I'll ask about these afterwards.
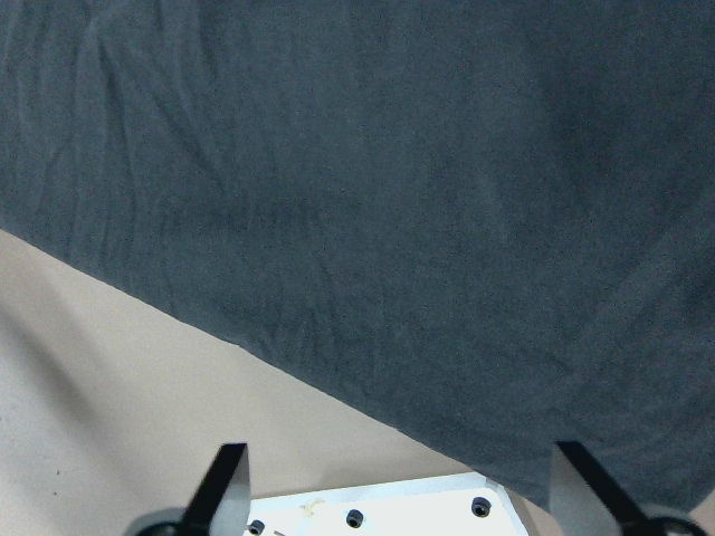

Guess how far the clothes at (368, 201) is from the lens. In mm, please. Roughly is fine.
The clothes at (368, 201) appears at a camera distance of 226 millimetres.
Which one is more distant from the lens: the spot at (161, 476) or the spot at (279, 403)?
Between the spot at (279, 403) and the spot at (161, 476), the one that lies farther from the camera is the spot at (161, 476).
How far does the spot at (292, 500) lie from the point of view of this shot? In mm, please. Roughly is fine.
The camera is separated from the spot at (292, 500) by 304 millimetres.
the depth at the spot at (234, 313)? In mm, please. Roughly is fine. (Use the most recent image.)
Along the camera's viewing axis, the spot at (234, 313) is 257 millimetres out.
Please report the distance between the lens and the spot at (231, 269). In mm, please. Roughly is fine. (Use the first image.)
The estimated depth of the spot at (231, 269) from the camera is 253 millimetres.
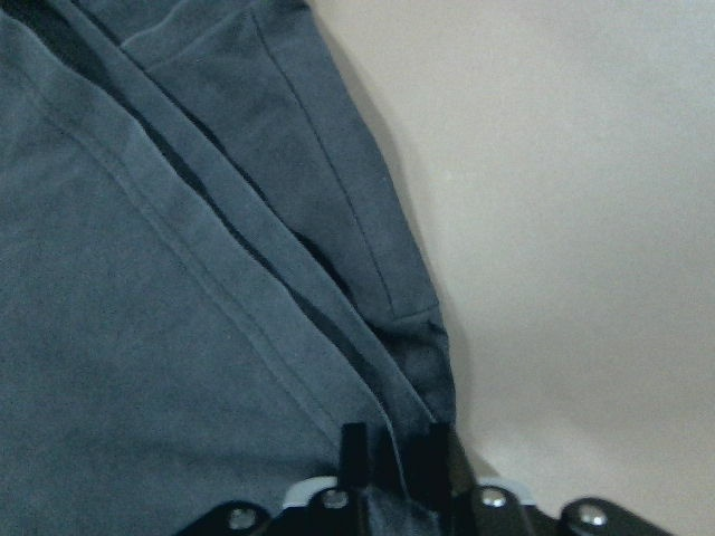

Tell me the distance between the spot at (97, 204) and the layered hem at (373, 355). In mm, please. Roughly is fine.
Between the spot at (97, 204) and the layered hem at (373, 355), the distance is 119 millimetres.
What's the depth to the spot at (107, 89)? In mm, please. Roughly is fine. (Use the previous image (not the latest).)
The distance from the camera to the spot at (107, 89) is 248 millimetres.
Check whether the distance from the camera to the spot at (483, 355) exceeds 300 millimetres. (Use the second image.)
No.
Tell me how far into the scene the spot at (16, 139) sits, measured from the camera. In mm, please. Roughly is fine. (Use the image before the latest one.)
The spot at (16, 139) sits 270 millimetres from the camera.
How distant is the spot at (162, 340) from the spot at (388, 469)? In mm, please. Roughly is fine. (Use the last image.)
The direct distance between the spot at (388, 469) and the spot at (162, 340) works out to 90 millimetres.
